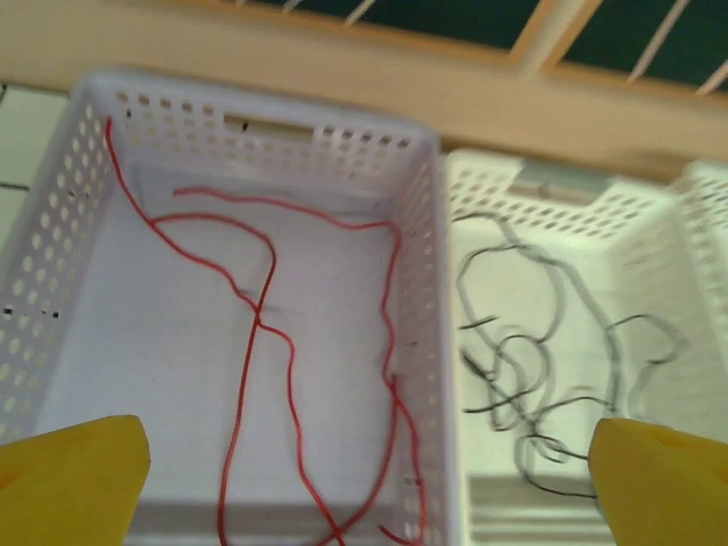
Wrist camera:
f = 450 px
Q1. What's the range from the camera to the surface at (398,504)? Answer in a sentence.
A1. The distance from the camera to the surface at (398,504) comes out to 300 millimetres.

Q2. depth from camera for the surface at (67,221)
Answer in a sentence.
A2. The surface at (67,221) has a depth from the camera of 293 millimetres.

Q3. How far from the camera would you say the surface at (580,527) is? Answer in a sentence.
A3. Seen from the camera, the surface at (580,527) lies at a depth of 319 millimetres.

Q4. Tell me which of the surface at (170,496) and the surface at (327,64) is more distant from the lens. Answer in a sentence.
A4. Ranking the surface at (170,496) and the surface at (327,64) by depth, the farther comes out as the surface at (327,64).

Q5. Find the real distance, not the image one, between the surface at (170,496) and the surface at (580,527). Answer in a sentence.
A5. From the surface at (170,496) to the surface at (580,527) it is 282 millimetres.

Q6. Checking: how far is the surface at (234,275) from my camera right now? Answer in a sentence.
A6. The camera sees the surface at (234,275) at a depth of 346 millimetres.

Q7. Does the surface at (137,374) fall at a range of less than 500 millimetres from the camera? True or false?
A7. true

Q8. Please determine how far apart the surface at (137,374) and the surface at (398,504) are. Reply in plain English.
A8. Straight-line distance, the surface at (137,374) to the surface at (398,504): 197 millimetres.

